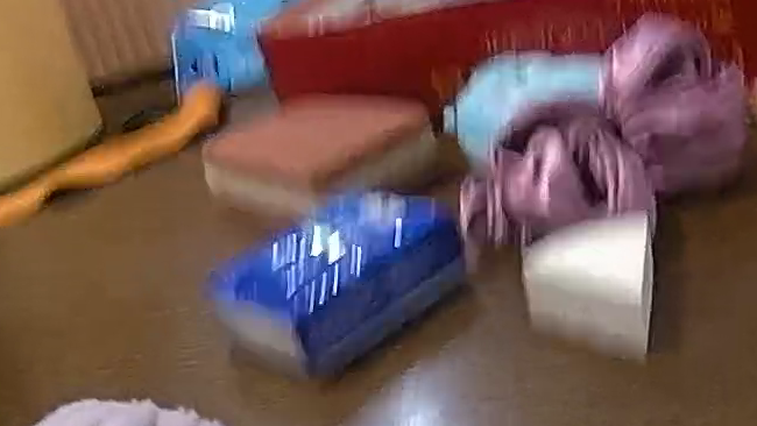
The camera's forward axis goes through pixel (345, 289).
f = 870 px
Using a camera-centered coordinate system with x right, y down, z forward, where is the blue pack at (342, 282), in centimeters? (0.3, -1.2, 26.8)
